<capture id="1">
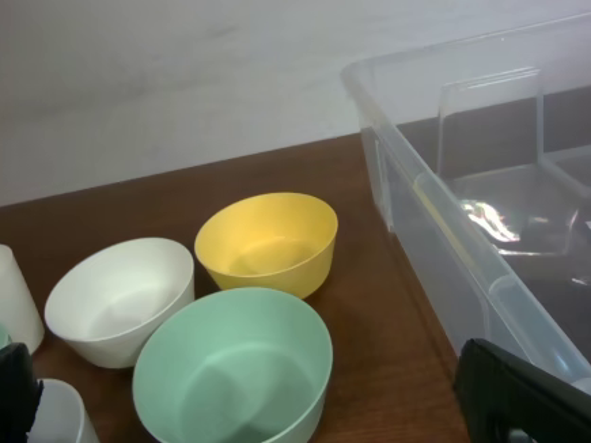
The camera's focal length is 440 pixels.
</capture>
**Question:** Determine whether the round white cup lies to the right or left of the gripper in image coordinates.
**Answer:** left

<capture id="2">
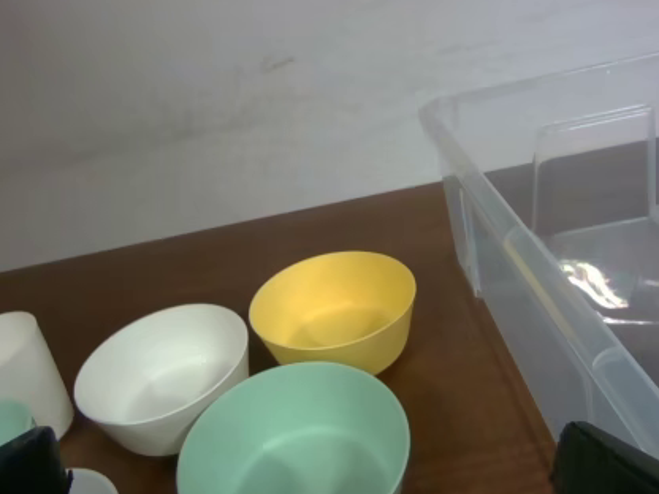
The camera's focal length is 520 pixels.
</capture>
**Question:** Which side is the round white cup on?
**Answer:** left

